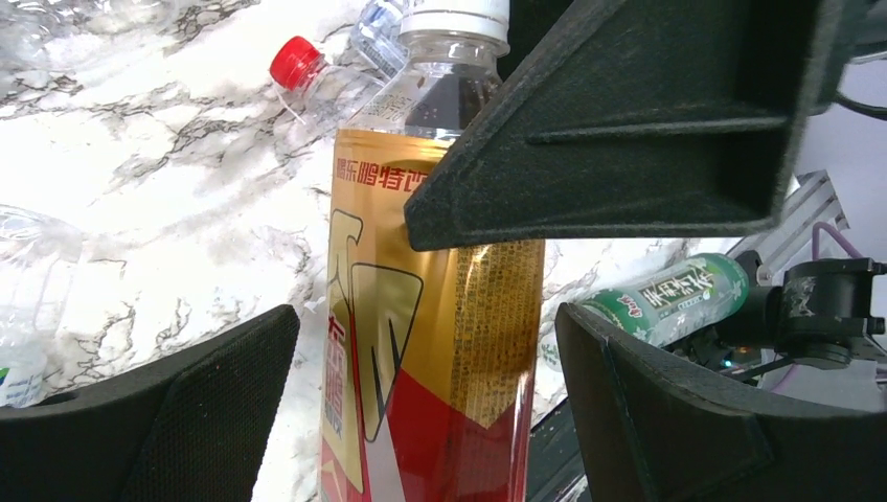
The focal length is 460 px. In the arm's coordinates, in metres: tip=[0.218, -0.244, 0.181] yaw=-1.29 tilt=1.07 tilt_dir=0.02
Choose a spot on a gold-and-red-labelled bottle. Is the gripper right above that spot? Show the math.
Gold-and-red-labelled bottle: at (429, 365)
Spot straight below the gripper: (425, 313)
Gap right in the image ≈ -0.012 m
Gap up in the image ≈ -0.013 m
Image right, in the arm's axes = (cos(yaw), sin(yaw)) = (cos(-1.29), sin(-1.29)) = (0.277, -0.961)
Image up, in the arm's axes = (-sin(yaw), cos(yaw)) = (0.961, 0.277)
Move = gap right × image right + gap up × image up = -0.012 × (0.277, -0.961) + (-0.013) × (0.961, 0.277) = (-0.016, 0.008) m
Goal = tip + move = (0.218, -0.244) + (-0.016, 0.008) = (0.202, -0.236) m
Length of the move = √((-0.016)² + 0.008²) = 0.018 m
Lined up (within 0.02 m)? 0.018 < 0.02, so yes
